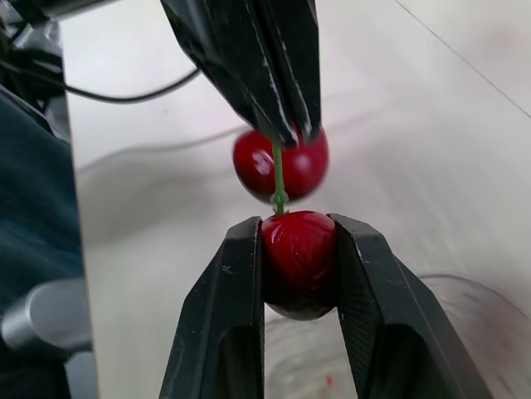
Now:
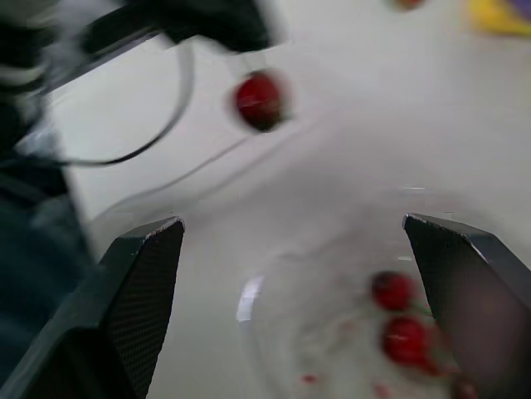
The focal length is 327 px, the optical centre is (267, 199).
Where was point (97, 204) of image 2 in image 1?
[88, 149]
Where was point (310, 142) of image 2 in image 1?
[350, 134]
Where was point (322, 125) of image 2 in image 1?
[369, 114]
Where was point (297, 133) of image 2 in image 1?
[337, 117]
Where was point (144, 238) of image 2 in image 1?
on the gripper
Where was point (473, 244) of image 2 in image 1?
on the gripper
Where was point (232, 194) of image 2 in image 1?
hidden
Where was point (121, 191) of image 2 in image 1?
[118, 140]
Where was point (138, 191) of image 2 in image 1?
[136, 145]
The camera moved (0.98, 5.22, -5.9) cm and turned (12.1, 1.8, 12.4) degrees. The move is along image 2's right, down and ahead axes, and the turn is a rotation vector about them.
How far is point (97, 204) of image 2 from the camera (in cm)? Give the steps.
Same point in image 1: (88, 149)
Lens distortion: small
With the camera's turn undone = (88, 149) rotated by (-12.1, -1.8, -12.4) degrees = (75, 259)
Parallax in y = 259 - 204 = 55 px
Pixels from centre = 259 - 199 = 60 px
Depth = (focal length * move down - pixels from centre * move ahead) / parallax = (327 * 5.22 - 60 * (-5.9)) / 55 = (1706.94 - (-354)) / 55 = 2060.94 / 55 = 37.5 cm
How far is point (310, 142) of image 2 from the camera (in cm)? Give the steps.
Same point in image 1: (350, 134)
Lens distortion: small
With the camera's turn undone = (350, 134) rotated by (-12.1, -1.8, -12.4) degrees = (329, 189)
Parallax in y = 189 - 142 = 47 px
Pixels from centre = 189 - 199 = -10 px
Depth = (focal length * move down - pixels from centre * move ahead) / parallax = (327 * 5.22 - (-10) * (-5.9)) / 47 = (1706.94 - 59) / 47 = 1647.94 / 47 = 35.1 cm
